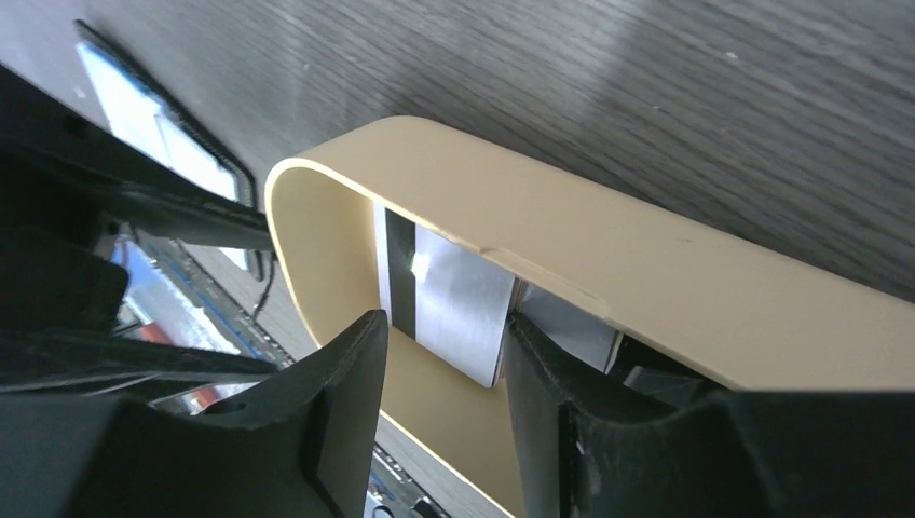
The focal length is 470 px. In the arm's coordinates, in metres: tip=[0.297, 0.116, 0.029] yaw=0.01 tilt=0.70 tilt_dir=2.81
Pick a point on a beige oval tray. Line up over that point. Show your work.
Beige oval tray: at (767, 323)
Going straight down, the gripper lands at: (457, 308)
Offset right in the image ~ 0.076 m
Offset up in the image ~ 0.049 m, ignoring height (the point only appears below the landing spot because of the viewpoint)
Image right, in the arm's axes = (cos(yaw), sin(yaw)) = (cos(0.01), sin(0.01)) = (1.000, 0.010)
Image up, in the arm's axes = (-sin(yaw), cos(yaw)) = (-0.010, 1.000)
Move = offset right * image right + offset up * image up = 0.076 * (1.000, 0.010) + 0.049 * (-0.010, 1.000) = (0.076, 0.050) m
Goal = tip + move = (0.297, 0.116) + (0.076, 0.050) = (0.373, 0.166) m
Distance to move = sqrt(0.076**2 + 0.050**2) = 0.091 m
Lined up already (within 0.02 m)? 0.091 >= 0.02, so no
